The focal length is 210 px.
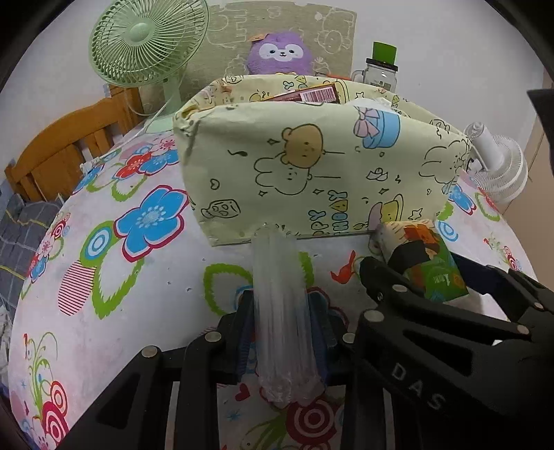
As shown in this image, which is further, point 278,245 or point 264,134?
point 278,245

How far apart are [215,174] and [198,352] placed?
0.08 metres

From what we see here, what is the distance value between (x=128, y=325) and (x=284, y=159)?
145mm

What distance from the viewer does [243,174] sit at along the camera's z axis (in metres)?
0.10

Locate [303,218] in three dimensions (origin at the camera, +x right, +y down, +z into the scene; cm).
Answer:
(1.5, -1.5, 13.4)

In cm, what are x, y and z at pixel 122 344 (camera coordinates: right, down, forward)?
(-10.7, 7.0, 10.3)

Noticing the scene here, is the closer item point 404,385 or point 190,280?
point 404,385

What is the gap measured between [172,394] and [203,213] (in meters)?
0.11

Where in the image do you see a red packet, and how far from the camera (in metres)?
[311,94], 0.152 metres

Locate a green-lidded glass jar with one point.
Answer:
(380, 69)

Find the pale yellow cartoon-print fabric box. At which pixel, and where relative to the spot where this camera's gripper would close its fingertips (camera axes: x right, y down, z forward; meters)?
[311,173], offset (0.017, -0.070, -0.026)

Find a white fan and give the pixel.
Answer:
(498, 165)

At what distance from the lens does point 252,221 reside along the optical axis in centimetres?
13.0

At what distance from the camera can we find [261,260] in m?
0.14

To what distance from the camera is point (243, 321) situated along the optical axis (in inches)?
3.33

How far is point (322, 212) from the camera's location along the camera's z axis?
131 mm

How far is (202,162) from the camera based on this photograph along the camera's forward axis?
90 mm

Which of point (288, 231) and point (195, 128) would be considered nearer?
point (195, 128)

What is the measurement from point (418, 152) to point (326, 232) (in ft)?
0.28

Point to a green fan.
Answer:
(145, 45)

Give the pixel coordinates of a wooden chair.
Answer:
[62,145]

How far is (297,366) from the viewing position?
9.1 centimetres

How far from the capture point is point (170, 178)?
21.8cm
